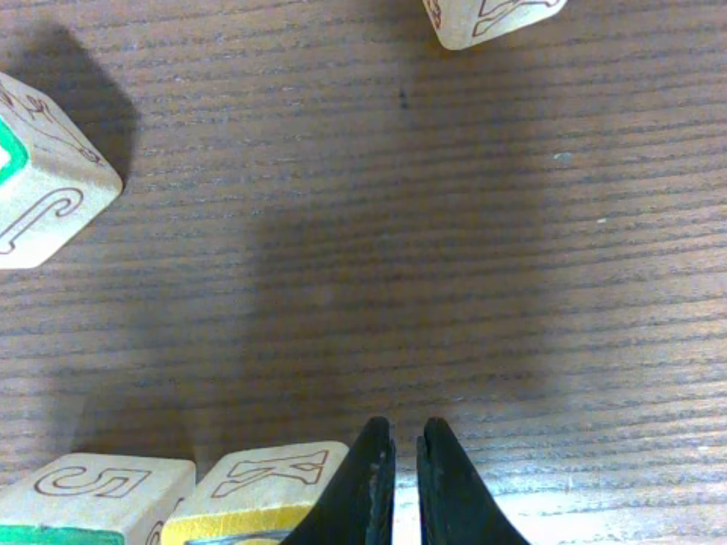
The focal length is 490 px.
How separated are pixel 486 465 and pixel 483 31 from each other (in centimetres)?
9.7

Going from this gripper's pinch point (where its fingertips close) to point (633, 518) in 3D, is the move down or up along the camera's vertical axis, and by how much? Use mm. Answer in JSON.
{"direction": "down", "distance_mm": 24}

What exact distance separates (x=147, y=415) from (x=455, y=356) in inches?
2.82

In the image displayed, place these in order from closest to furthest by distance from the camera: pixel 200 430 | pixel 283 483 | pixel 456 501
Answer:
pixel 456 501
pixel 283 483
pixel 200 430

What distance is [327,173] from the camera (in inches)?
4.44

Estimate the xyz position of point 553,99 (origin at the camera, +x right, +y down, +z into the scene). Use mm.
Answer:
(44, -40, 110)

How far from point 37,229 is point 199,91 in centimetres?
4.4

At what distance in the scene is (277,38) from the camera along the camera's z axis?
113mm

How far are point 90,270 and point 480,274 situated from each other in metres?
0.09

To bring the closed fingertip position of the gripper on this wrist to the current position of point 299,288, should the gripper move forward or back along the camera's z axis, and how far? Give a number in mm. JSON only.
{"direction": "forward", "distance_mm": 19}

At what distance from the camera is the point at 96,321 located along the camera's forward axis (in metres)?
0.12

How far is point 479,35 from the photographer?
10.6cm

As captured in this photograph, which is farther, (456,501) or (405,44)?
(405,44)

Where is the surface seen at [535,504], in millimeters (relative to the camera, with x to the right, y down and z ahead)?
(40, 54, 111)

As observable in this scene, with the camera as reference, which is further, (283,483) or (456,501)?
(283,483)

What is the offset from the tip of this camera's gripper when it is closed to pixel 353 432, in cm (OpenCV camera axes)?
(-0.9, 0.3, 1.8)

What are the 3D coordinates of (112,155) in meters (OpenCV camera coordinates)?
(-0.057, -0.027, 0.116)

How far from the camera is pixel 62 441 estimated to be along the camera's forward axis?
0.385 ft

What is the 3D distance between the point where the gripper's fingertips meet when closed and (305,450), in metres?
0.03

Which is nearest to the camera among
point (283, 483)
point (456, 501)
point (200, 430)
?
point (456, 501)

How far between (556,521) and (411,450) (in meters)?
0.04

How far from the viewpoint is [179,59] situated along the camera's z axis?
11.4 cm

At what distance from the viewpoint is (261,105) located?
0.373ft

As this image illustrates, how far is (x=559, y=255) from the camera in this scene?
0.11m

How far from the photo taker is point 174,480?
4.12 inches

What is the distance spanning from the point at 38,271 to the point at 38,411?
0.03m

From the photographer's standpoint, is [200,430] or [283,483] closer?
[283,483]
